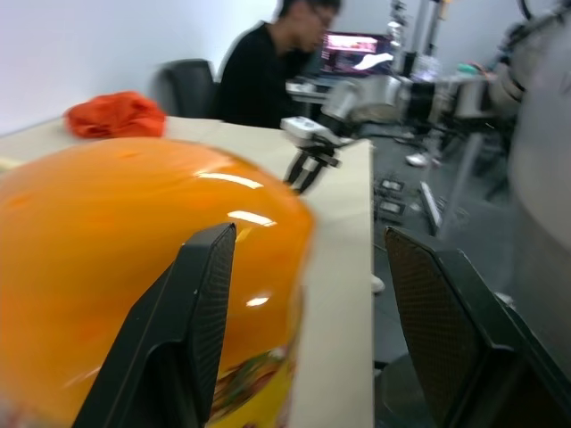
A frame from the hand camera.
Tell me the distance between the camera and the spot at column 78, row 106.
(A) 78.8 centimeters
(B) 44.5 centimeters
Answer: A
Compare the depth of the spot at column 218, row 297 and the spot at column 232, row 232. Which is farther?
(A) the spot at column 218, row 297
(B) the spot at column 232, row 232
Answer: B
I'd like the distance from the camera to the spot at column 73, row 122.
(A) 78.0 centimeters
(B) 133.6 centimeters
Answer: A
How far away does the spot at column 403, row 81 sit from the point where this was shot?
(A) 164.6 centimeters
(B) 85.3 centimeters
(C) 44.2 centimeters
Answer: C
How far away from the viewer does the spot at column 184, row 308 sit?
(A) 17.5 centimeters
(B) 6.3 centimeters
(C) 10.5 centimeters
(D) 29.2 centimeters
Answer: B
